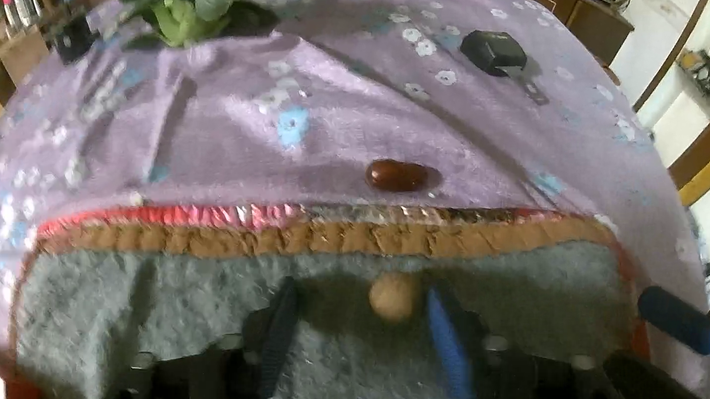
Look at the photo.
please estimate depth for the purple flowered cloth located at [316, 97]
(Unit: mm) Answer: The camera is 168 mm from the purple flowered cloth located at [316, 97].
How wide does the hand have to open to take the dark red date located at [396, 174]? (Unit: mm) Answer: Maybe 16 mm.
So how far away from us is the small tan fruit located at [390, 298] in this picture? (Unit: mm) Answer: 110 mm from the camera.
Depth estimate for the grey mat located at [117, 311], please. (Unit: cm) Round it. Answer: Approximately 10 cm.
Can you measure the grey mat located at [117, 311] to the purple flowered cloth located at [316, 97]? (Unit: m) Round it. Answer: Around 0.16 m, point to point.
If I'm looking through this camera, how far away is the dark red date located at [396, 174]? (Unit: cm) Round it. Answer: The camera is 15 cm from the dark red date located at [396, 174].
